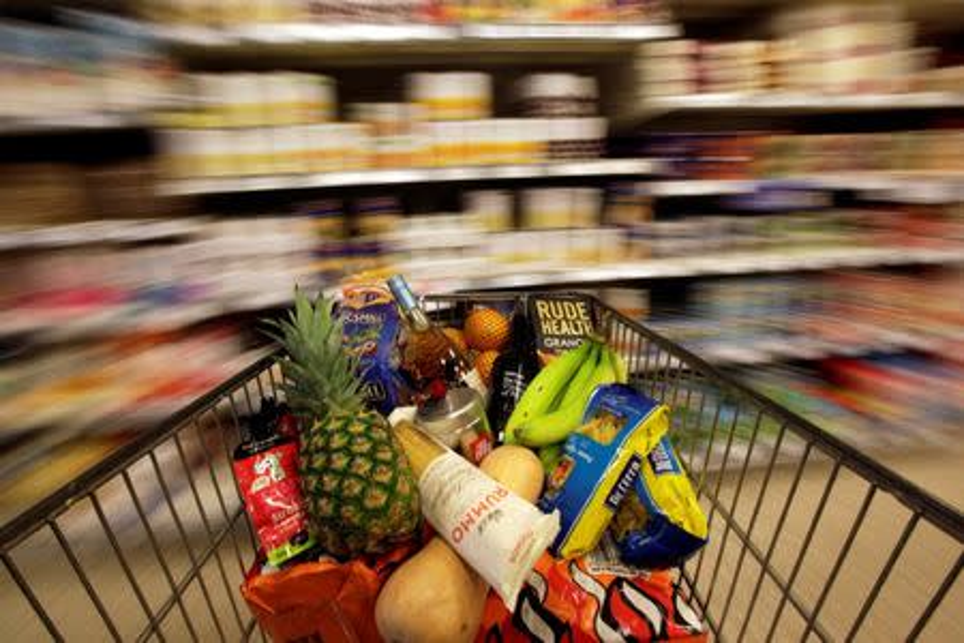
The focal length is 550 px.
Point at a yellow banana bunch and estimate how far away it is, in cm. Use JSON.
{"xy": [573, 399], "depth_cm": 66.8}
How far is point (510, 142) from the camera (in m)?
0.862
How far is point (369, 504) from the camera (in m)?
0.479
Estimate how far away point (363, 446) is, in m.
0.502
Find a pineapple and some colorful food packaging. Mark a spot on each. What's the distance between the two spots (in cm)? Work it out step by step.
Pineapple: at (343, 440), depth ~ 50.5 cm
Colorful food packaging: at (603, 464), depth ~ 54.5 cm
Gap in the image plane ~ 25.1 cm
Depth gap = 54.5 - 50.5 = 4.0 cm
Straight-line distance = sqrt(gap in the image plane**2 + depth gap**2) = sqrt(25.1**2 + 4.0**2) = 25.4 cm
